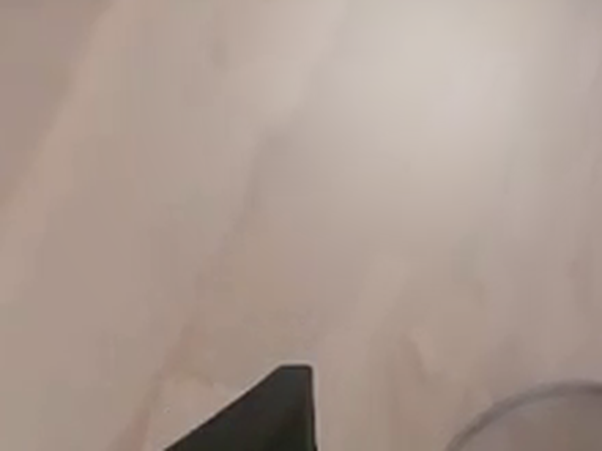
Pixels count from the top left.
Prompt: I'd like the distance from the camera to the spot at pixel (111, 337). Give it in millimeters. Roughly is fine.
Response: 318

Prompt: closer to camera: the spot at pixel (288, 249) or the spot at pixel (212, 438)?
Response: spot at pixel (212, 438)

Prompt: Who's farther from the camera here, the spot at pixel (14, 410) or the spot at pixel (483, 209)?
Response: spot at pixel (14, 410)

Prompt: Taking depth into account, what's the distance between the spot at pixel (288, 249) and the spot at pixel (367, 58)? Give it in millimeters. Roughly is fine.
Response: 72

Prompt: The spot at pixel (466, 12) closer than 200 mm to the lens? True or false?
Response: false

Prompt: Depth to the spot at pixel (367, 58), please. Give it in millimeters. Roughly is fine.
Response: 308

